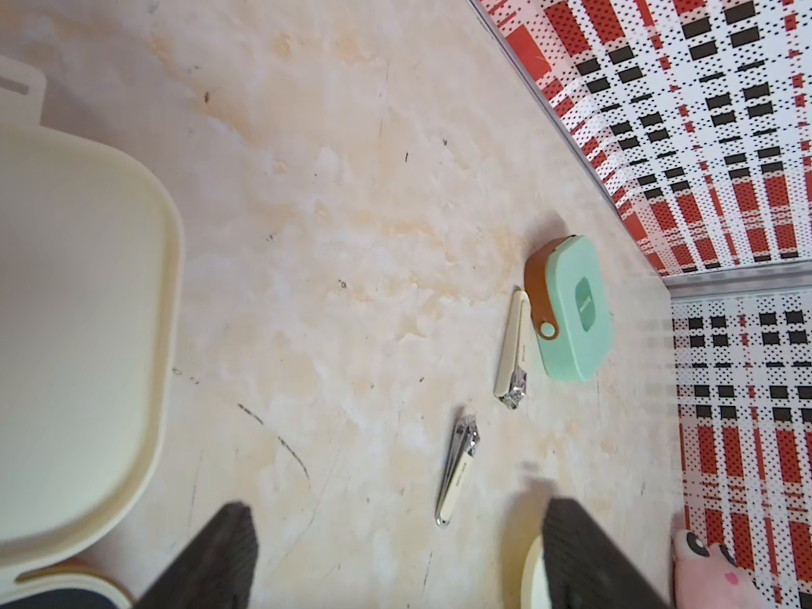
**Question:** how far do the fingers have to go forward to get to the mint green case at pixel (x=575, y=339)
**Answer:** 255 mm

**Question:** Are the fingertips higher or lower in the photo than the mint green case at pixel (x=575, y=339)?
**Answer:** lower

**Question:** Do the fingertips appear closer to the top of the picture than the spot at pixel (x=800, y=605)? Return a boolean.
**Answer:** true

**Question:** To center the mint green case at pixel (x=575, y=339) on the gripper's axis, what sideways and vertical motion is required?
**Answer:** right by 148 mm, down by 143 mm

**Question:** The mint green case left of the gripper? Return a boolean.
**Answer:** false

